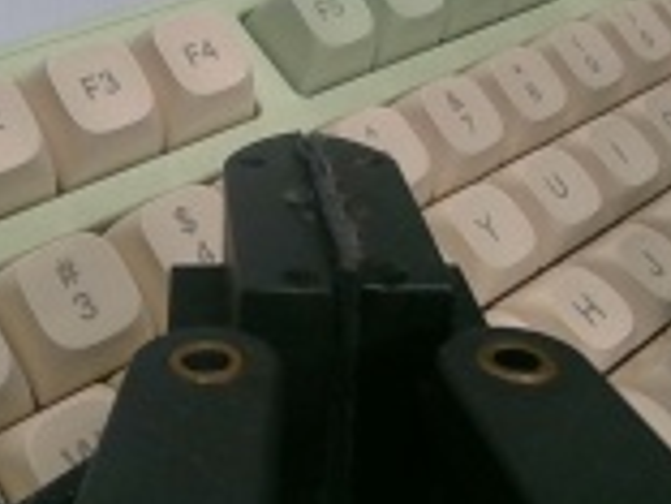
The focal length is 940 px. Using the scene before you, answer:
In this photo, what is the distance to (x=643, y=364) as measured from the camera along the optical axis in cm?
15.6

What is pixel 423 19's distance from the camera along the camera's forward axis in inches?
6.78

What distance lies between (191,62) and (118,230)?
0.032 m

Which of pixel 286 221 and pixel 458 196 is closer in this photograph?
pixel 286 221

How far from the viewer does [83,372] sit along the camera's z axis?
0.116 meters

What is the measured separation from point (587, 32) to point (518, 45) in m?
0.013

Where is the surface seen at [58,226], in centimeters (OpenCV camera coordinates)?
(-3.9, -0.4, 12.8)

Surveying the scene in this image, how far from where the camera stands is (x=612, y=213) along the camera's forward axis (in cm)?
17.4

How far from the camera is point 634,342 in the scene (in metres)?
0.158

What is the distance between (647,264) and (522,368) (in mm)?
97

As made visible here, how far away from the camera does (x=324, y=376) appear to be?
0.256 feet

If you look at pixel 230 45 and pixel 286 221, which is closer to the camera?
pixel 286 221

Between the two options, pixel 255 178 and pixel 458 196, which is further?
pixel 458 196

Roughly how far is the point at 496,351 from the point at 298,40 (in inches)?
3.76

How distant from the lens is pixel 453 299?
7.9 cm

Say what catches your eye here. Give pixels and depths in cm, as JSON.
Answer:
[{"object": "keyboard", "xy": [6, 118], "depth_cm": 12.3}]

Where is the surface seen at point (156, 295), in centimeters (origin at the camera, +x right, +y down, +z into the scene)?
(-2.4, 0.6, 12.3)

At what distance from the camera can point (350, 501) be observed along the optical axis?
0.081 meters
